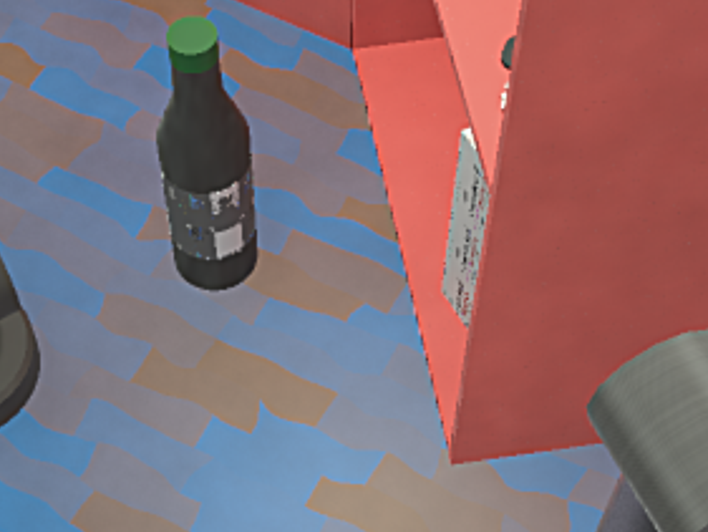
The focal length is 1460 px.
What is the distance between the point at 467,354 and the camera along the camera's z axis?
84.0 cm

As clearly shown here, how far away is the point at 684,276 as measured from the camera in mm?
804

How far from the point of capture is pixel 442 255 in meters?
1.03

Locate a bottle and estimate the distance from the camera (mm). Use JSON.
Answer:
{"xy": [205, 165], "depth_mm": 906}

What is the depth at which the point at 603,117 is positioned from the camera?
672 mm

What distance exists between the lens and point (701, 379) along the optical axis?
52.4 centimetres

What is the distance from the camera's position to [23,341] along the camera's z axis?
37.72 inches
